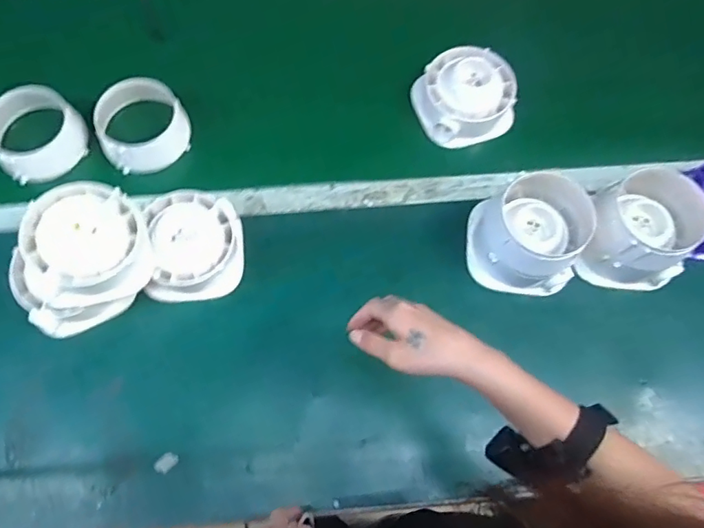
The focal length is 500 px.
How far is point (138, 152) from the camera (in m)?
0.683
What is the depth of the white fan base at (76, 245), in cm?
60.0
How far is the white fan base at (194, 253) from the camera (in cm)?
65.7
